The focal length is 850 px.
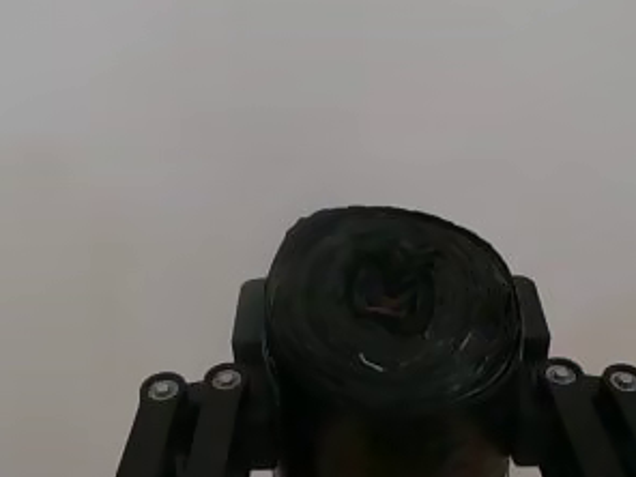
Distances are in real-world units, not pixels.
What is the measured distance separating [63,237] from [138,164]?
0.105 feet

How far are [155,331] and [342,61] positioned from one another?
0.115m

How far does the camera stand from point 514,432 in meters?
0.154

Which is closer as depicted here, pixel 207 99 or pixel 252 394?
pixel 252 394

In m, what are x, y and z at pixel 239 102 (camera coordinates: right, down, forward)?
(-0.026, -0.045, 0.283)

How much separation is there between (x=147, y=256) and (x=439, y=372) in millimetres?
148

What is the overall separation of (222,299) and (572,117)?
182 mm

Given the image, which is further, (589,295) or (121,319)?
(589,295)

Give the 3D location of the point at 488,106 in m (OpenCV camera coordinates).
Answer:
(0.071, -0.054, 0.346)

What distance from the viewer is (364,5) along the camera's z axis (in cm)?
30.0

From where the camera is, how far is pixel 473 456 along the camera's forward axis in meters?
0.151

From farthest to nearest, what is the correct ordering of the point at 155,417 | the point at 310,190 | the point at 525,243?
the point at 525,243 → the point at 310,190 → the point at 155,417

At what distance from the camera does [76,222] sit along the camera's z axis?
258mm

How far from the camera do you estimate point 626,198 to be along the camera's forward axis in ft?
1.342

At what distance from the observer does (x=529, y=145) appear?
1.197ft

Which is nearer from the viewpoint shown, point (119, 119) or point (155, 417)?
point (155, 417)

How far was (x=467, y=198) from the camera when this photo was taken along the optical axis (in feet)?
1.157

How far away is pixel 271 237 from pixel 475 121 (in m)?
0.104

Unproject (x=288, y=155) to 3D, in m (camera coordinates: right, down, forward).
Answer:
(-0.010, -0.029, 0.299)

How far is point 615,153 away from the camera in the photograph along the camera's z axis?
1.293 ft

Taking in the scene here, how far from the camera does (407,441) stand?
0.483ft

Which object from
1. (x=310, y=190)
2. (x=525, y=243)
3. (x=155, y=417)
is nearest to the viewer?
(x=155, y=417)

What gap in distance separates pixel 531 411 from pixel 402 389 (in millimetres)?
25
